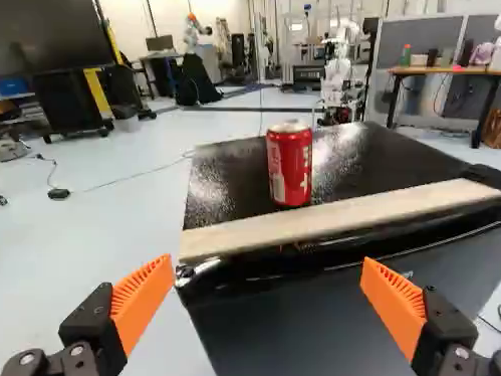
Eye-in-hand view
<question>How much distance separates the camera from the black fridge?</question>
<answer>37.6 centimetres</answer>
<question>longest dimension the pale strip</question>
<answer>42.9 centimetres</answer>
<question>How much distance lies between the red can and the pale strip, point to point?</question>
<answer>9.7 centimetres</answer>
